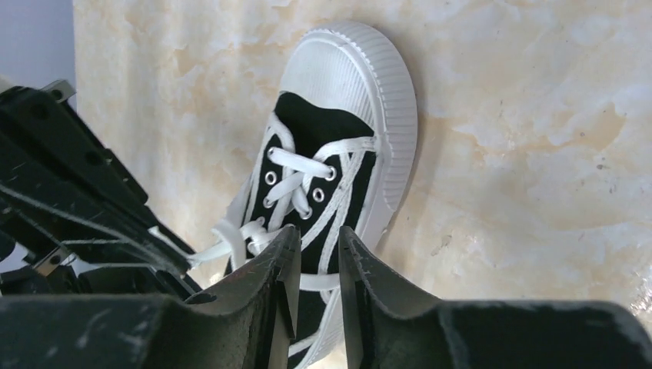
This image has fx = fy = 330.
- Which of these is closer to the viewer: pixel (302,300) or pixel (290,271)?
- Pixel (290,271) is closer.
- Which lies at a shorter distance from the camera: pixel (232,46) or pixel (474,106)?
- Should be pixel (474,106).
- Tell me how far it is between pixel (290,271) and pixel (474,106).
- 13.6 cm
